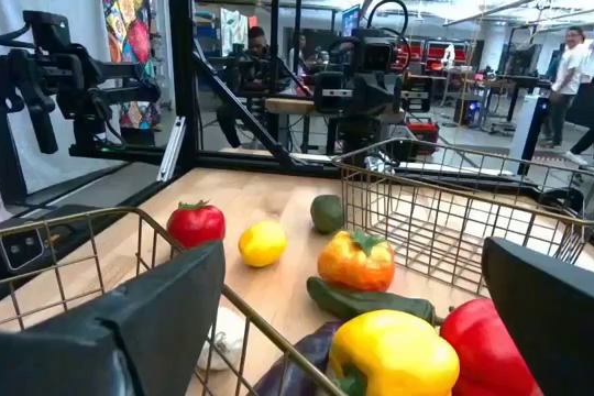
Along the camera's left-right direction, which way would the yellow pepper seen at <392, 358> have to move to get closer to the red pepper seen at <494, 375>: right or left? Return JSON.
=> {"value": "right"}
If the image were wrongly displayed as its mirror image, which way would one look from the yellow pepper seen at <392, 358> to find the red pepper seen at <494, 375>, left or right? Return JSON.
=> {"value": "left"}
